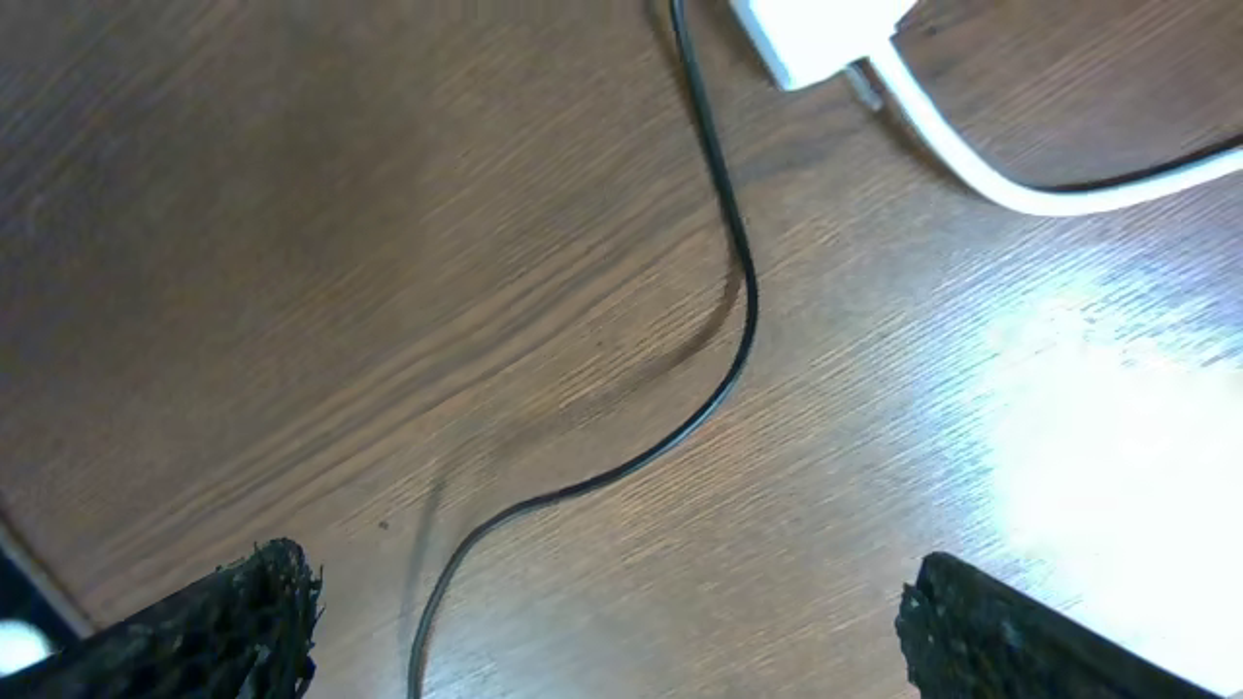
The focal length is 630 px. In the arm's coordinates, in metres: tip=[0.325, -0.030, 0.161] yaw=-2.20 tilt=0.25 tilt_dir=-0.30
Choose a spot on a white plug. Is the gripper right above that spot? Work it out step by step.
White plug: at (806, 35)
Spot straight below the gripper: (652, 351)
Offset right in the picture: about 0.050 m
Offset up in the picture: about 0.116 m
Picture right, in the arm's axes = (cos(yaw), sin(yaw)) = (cos(-2.20), sin(-2.20)) = (-0.589, -0.808)
Picture up, in the arm's axes = (-sin(yaw), cos(yaw)) = (0.808, -0.589)
Move = offset right * picture right + offset up * picture up = 0.050 * (-0.589, -0.808) + 0.116 * (0.808, -0.589) = (0.064, -0.109) m
Goal = tip + move = (0.325, -0.030) + (0.064, -0.109) = (0.389, -0.139) m
Distance to move = sqrt(0.064^2 + (-0.109)^2) = 0.126 m
Lined up (within 0.02 m)? 0.126 >= 0.02, so no
